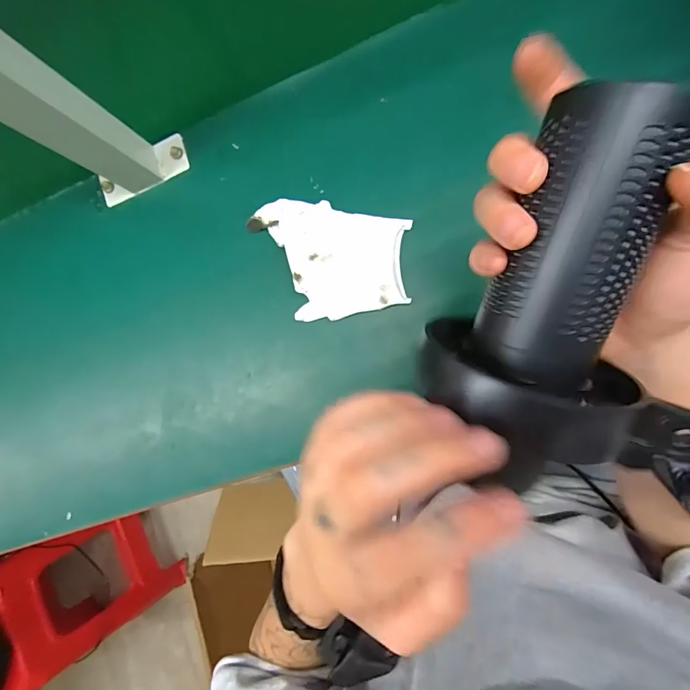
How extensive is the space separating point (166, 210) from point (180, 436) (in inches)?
9.07

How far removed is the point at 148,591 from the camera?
100.6 centimetres

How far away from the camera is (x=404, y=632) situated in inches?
6.35

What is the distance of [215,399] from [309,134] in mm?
268

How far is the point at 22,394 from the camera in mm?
439

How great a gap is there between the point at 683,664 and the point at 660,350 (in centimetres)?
15.5

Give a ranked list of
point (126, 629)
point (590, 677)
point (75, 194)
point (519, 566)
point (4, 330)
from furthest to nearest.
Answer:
1. point (126, 629)
2. point (4, 330)
3. point (75, 194)
4. point (519, 566)
5. point (590, 677)

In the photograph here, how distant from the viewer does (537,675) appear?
21.7 centimetres

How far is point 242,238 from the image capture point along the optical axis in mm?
369

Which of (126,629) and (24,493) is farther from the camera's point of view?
(126,629)

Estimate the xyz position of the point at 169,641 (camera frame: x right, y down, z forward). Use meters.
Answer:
(-0.557, 0.938, 1.207)

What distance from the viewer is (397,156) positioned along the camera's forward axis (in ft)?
1.125

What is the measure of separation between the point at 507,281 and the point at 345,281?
7.56 inches

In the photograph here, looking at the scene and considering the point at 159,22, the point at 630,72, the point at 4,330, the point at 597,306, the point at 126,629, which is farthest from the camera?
the point at 126,629

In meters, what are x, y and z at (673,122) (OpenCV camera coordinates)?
(0.107, -0.072, 0.124)

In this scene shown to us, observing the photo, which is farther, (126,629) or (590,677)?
(126,629)

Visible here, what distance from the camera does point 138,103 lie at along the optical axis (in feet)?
2.290

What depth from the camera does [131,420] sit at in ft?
1.307

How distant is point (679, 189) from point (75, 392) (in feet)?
1.705

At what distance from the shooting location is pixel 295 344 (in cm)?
36.0

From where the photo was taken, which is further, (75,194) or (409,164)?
(75,194)

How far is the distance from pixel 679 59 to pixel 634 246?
30.5 cm

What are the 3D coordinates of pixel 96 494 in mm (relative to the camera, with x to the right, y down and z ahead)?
(-265, 159, 406)
